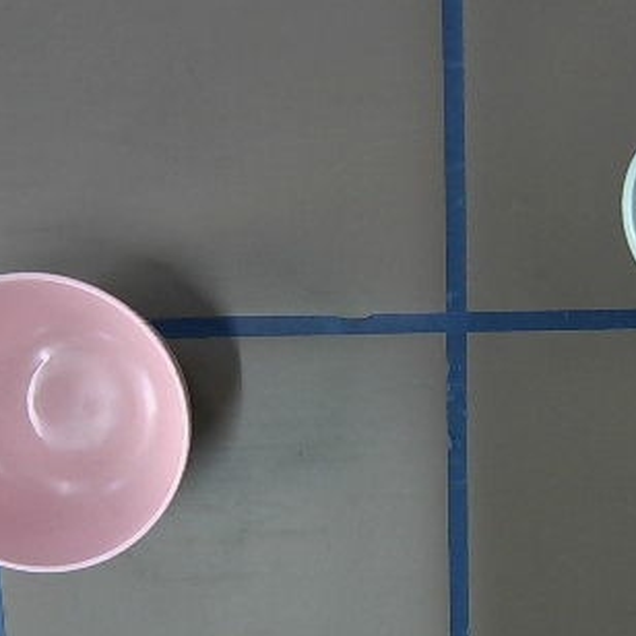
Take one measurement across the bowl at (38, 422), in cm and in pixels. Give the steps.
Physical span ≈ 13.4 cm
Opposite edges: (38, 273), (38, 570)
Apparent span = 570 − 273 = 297 px
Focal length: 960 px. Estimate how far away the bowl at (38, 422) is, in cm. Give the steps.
Depth = focal length × physical span / apparent span = 960 × 13.4 / 297 = 43.3 cm
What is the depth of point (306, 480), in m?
0.482
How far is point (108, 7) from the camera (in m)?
0.448
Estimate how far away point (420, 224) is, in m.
0.461
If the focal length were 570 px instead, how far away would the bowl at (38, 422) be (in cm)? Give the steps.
Depth = focal length × physical span / apparent span = 570 × 13.4 / 297 = 25.7 cm
